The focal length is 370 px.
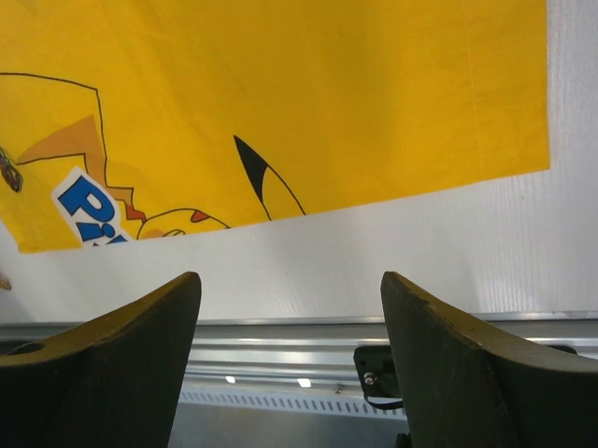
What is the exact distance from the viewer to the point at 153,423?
3.94 inches

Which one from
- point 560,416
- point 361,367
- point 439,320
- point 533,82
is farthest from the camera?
point 361,367

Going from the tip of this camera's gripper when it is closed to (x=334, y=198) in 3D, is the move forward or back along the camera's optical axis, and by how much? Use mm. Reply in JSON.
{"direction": "forward", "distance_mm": 154}

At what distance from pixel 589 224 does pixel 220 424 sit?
52.3cm

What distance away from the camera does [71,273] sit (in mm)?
452

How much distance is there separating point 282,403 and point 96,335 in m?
0.442

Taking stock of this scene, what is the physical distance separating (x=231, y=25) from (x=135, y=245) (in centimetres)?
25.0

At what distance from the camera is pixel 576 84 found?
0.727 feet

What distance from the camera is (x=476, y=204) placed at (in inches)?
10.89

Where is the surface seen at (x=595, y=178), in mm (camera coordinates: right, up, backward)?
(202, 33, -246)

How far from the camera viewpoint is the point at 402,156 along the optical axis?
27.1 cm

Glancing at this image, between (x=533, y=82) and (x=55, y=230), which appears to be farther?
(x=55, y=230)

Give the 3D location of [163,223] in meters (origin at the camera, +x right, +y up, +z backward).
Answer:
(-0.135, 0.004, -0.366)

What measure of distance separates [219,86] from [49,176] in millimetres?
225

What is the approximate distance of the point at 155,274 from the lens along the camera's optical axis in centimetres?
41.3

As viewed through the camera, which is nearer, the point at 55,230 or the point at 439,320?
the point at 439,320

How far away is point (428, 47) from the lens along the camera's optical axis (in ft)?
0.757

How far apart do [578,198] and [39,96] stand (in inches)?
17.65

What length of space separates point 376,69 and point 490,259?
17.6 centimetres

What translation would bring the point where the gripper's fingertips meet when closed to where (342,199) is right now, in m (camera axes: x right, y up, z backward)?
(0.040, 0.043, -0.153)

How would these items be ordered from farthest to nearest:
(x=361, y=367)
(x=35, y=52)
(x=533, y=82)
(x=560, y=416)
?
(x=361, y=367) > (x=35, y=52) > (x=533, y=82) > (x=560, y=416)

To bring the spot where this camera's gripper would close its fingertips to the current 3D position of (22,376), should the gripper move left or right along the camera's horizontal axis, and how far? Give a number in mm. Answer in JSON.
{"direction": "left", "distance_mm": 36}

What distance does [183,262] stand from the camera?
391 millimetres

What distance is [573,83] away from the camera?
222 millimetres

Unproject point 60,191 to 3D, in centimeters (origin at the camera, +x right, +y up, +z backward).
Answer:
(-25.1, 3.7, -38.1)

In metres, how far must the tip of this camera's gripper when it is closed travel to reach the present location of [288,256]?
0.200

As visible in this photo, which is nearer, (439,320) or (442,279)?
(439,320)
